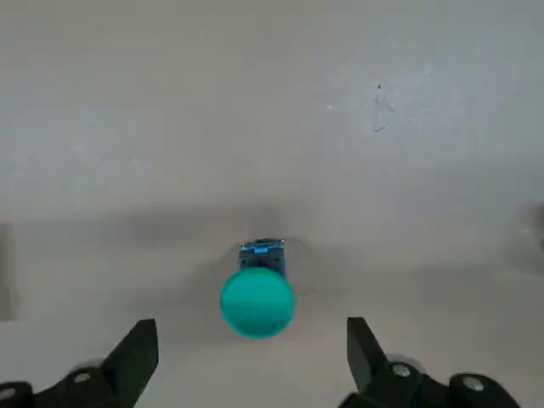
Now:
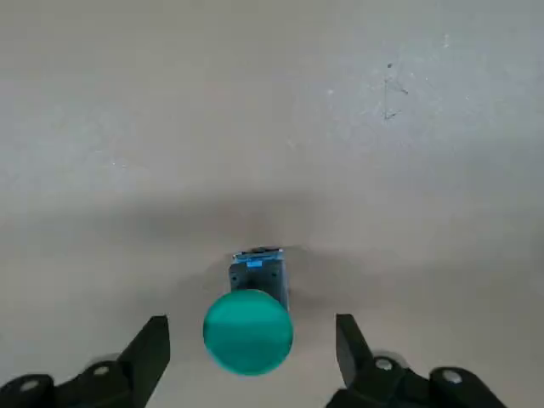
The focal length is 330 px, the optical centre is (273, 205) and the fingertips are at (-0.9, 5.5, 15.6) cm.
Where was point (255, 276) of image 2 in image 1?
[261, 259]
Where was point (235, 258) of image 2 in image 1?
[243, 246]
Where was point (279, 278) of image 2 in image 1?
[281, 263]
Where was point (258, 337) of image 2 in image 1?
[266, 305]
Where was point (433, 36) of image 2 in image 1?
[415, 64]
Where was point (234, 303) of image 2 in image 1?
[246, 276]
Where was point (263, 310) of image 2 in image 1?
[270, 282]
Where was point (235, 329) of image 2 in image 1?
[247, 298]
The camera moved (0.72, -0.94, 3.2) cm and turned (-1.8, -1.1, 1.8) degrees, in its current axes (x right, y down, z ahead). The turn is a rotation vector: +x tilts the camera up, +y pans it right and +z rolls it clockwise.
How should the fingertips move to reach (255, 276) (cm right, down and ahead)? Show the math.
Same point in image 1: (261, 259)
Lens distortion: small
Without the rotation = (261, 259) rotated by (1.8, 1.1, -1.8) degrees = (269, 249)
Parallax in y = 249 - 276 = -27 px
Pixels from centre = 249 - 205 = 44 px
Depth = (focal length × move down - pixels from centre × move ahead) / parallax = (330 × (-0.94) - 44 × 3.2) / (-27) = (-310.2 - 140.8) / (-27) = -451 / (-27) = 16.7 cm
Right of the camera = (x - centre x) × depth / focal length = (255 - 273) × 16.7 / 330 = -0.9 cm
Down from the camera = (y - centre y) × depth / focal length = (276 - 205) × 16.7 / 330 = 3.6 cm
Offset = (right, down, depth) - fingertips = (-0.9, 3.6, 16.7) - (-0.9, 5.5, 15.6) = (0.0, -1.9, 1.1) cm
Would the fingertips close on that exact spot? maybe
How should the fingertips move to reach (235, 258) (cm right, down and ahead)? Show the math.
Same point in image 1: (243, 246)
Lens distortion: small
Without the rotation = (243, 246) rotated by (1.8, 1.1, -1.8) degrees = (251, 236)
Parallax in y = 236 - 258 = -22 px
Pixels from centre = 236 - 205 = 31 px
Depth = (focal length × move down - pixels from centre × move ahead) / parallax = (330 × (-0.94) - 31 × 3.2) / (-22) = (-310.2 - 99.2) / (-22) = -409.4 / (-22) = 18.6 cm
Right of the camera = (x - centre x) × depth / focal length = (235 - 273) × 18.6 / 330 = -2.1 cm
Down from the camera = (y - centre y) × depth / focal length = (258 - 205) × 18.6 / 330 = 3.0 cm
Offset = (right, down, depth) - fingertips = (-2.1, 3.0, 18.6) - (-0.9, 5.5, 15.6) = (-1.2, -2.5, 3.0) cm
Would the fingertips close on that exact spot? no
